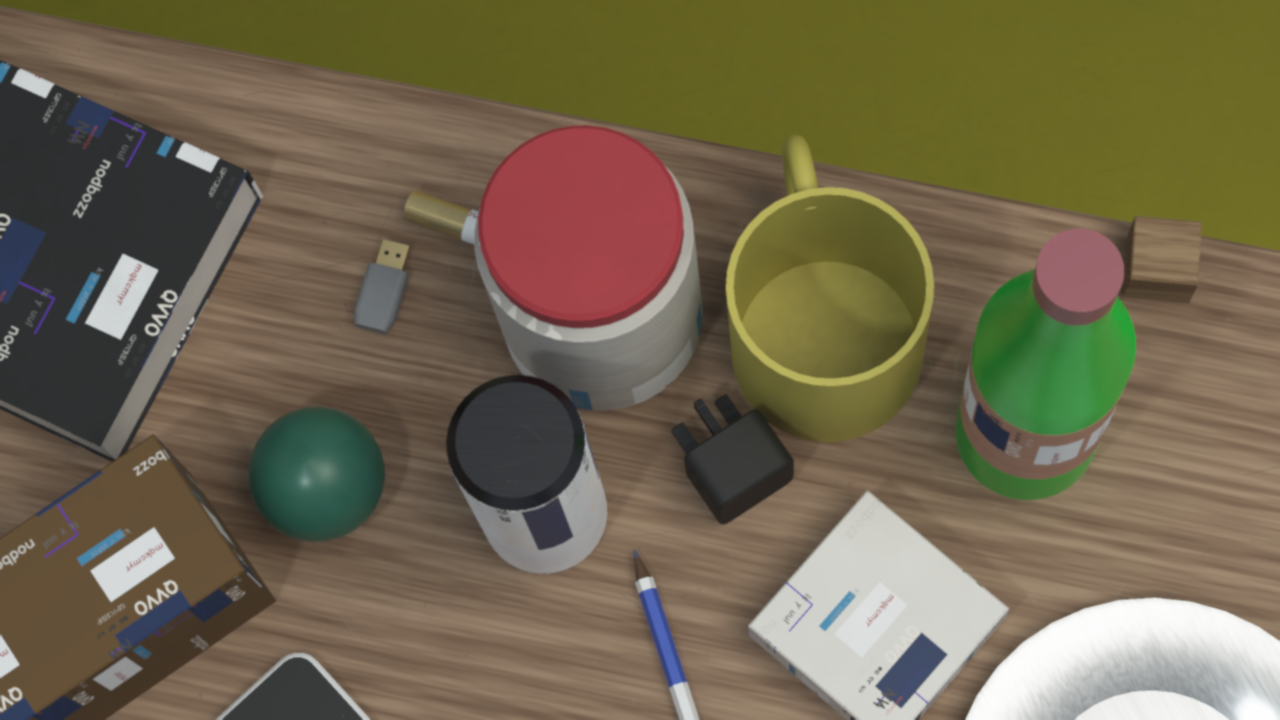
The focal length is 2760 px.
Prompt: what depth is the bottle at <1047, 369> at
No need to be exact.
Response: The bottle at <1047, 369> sits about 100 cm away.

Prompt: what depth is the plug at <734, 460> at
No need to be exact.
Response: The plug at <734, 460> sits about 113 cm away.

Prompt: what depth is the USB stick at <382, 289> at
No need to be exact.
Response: The USB stick at <382, 289> sits about 119 cm away.

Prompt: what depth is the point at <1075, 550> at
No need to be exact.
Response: The point at <1075, 550> sits about 116 cm away.

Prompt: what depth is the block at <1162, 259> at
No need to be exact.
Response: The block at <1162, 259> sits about 116 cm away.

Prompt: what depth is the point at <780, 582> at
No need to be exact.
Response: The point at <780, 582> sits about 116 cm away.

